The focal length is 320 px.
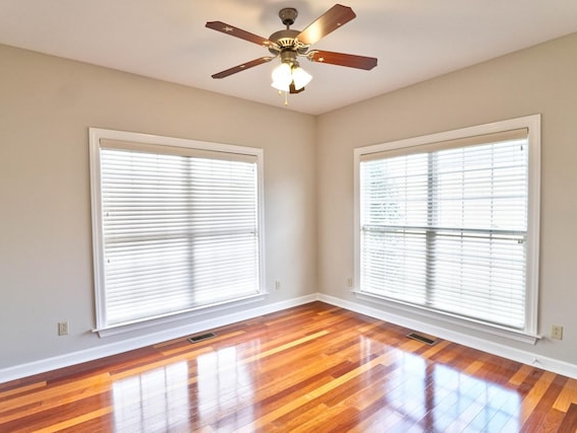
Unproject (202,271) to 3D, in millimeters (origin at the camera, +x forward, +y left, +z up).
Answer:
(3509, 947, -600)

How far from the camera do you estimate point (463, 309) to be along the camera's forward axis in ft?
10.5

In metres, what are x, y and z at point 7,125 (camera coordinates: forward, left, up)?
(2.43, 2.18, 0.71)

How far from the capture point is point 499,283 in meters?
2.96

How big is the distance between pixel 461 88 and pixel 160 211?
3139mm

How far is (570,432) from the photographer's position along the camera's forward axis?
1979 millimetres

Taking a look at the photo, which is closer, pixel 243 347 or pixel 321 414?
pixel 321 414

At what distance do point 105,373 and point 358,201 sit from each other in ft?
10.4

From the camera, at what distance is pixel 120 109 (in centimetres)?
294

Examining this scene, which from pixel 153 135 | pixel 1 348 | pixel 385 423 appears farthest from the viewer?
pixel 153 135

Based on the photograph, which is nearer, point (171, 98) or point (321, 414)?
point (321, 414)

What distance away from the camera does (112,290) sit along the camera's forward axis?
2930mm

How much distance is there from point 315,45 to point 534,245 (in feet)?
7.95

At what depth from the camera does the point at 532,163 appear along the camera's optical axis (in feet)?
8.90

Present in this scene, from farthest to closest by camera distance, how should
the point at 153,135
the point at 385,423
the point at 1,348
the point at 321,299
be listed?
the point at 321,299 → the point at 153,135 → the point at 1,348 → the point at 385,423

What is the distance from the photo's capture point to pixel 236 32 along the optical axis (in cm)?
179

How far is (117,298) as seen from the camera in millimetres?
2961

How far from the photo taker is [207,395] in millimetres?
2319

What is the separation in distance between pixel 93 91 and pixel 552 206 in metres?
3.96

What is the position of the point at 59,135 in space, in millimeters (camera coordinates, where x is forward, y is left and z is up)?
(2645, 1923, 680)

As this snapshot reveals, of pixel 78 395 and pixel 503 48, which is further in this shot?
pixel 503 48

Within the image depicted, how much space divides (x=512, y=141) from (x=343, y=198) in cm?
192

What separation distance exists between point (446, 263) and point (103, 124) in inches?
139
